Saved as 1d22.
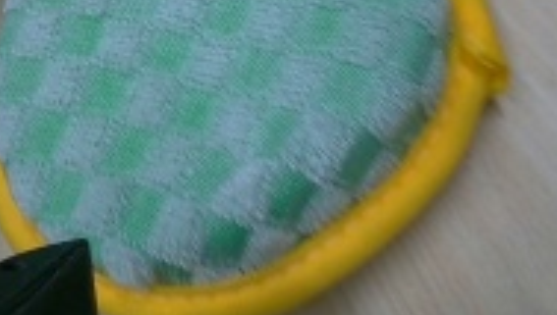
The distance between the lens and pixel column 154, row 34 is 16cm.
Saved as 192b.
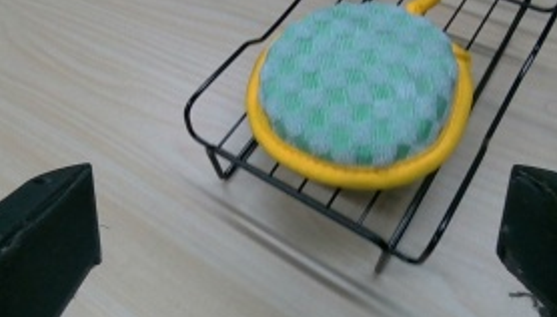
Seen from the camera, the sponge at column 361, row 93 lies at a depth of 22cm.
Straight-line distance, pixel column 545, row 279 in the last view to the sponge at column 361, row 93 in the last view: 14cm.
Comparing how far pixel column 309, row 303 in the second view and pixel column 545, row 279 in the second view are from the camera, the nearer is pixel column 545, row 279 in the second view.
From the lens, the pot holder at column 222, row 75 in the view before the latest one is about 15cm away.
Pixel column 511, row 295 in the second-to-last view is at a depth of 13cm.
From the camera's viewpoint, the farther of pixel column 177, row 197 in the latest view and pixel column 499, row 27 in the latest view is pixel column 499, row 27 in the latest view.
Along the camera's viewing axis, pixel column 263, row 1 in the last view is 36cm out.
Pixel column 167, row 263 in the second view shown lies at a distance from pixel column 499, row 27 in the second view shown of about 28cm.
